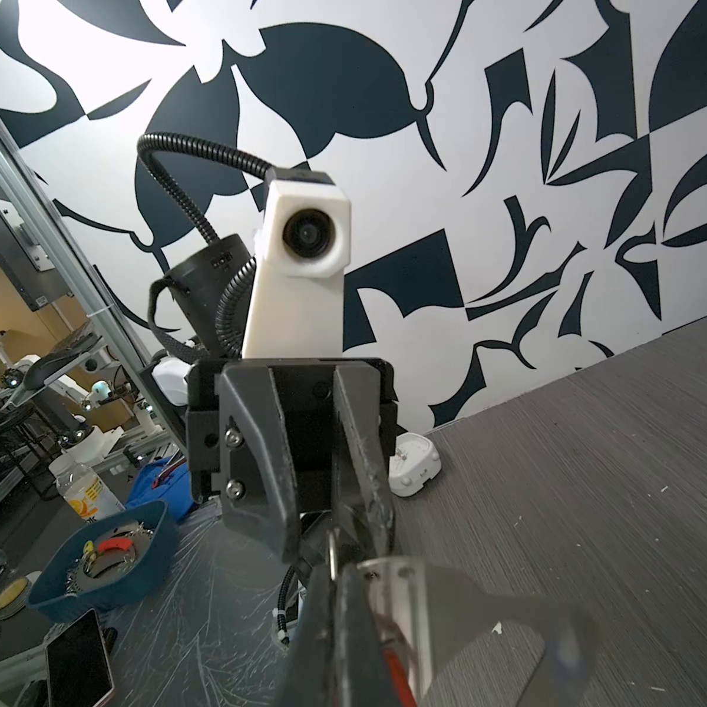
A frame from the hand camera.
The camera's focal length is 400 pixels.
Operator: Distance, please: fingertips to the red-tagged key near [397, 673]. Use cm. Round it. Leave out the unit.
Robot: 3
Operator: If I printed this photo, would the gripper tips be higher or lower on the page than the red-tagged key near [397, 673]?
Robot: higher
